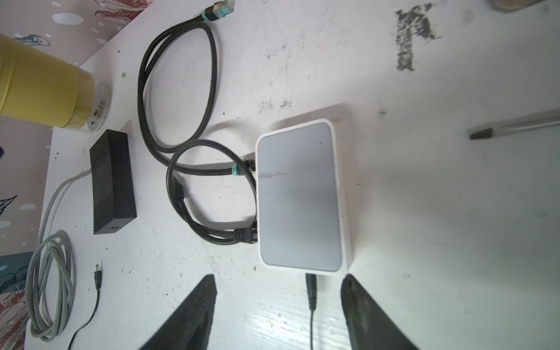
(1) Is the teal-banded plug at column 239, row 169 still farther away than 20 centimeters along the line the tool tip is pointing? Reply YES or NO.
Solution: NO
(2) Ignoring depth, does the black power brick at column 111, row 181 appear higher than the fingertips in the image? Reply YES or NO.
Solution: YES
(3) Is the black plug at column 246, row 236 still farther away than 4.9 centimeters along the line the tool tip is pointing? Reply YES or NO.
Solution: YES
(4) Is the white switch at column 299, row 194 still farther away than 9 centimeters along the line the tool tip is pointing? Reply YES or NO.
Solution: NO
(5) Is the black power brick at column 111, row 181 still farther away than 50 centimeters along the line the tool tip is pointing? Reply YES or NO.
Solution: NO
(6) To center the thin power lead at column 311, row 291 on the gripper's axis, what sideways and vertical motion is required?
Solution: right by 2.4 centimeters; down by 5.1 centimeters
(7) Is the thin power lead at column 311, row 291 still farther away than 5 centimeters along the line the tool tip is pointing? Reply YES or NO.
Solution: NO
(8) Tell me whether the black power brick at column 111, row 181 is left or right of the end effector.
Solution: left
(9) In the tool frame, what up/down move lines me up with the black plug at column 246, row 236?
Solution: down by 3.9 centimeters
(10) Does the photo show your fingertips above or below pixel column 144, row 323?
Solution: above
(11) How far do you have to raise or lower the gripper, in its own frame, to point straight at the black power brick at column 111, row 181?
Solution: down by 5.2 centimeters
